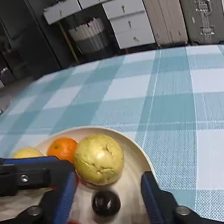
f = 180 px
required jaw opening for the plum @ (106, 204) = 2.5 cm.
